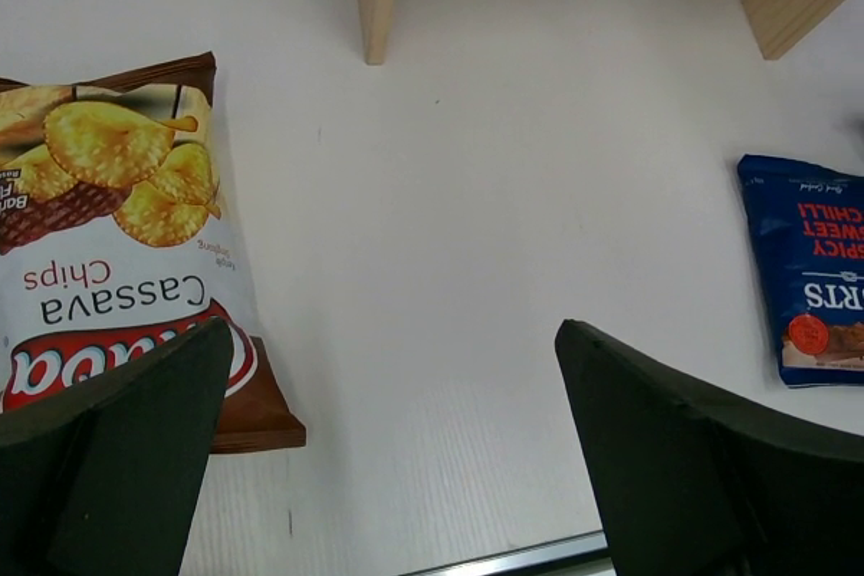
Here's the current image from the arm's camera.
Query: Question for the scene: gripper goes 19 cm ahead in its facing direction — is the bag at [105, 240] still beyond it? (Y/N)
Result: N.
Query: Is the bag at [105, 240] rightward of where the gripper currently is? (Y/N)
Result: N.
